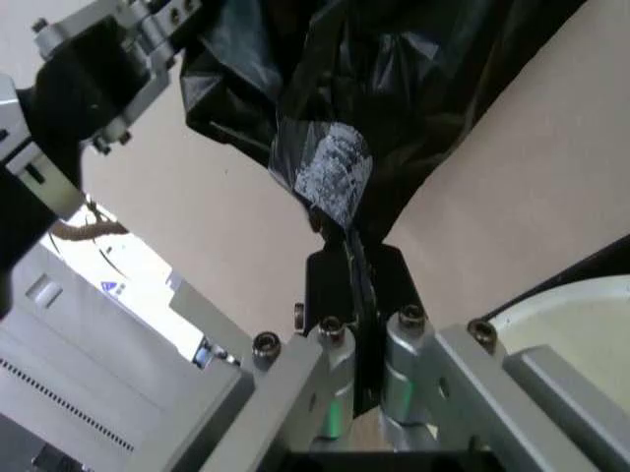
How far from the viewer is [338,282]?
0.373 feet

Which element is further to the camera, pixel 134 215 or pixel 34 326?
pixel 34 326

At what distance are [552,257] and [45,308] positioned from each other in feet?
4.561

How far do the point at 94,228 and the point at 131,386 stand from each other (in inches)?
17.38

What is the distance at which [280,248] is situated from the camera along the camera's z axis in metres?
0.585

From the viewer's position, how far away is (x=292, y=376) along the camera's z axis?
2.87 inches

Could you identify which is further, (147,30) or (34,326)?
(34,326)

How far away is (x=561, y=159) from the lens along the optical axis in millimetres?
377

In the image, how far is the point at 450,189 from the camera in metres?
0.438

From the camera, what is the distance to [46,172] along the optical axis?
138 millimetres

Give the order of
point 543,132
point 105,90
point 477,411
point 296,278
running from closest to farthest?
point 477,411, point 105,90, point 543,132, point 296,278

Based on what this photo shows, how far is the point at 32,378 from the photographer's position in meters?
0.994

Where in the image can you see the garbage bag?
(394, 108)

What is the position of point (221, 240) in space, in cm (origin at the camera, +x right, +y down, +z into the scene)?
(-17.5, 0.3, 61.8)

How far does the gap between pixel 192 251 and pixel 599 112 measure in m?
0.650

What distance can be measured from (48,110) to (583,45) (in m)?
0.439

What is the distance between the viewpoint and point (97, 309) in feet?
3.826

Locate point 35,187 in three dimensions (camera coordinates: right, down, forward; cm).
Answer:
(-12.0, -1.7, 13.8)
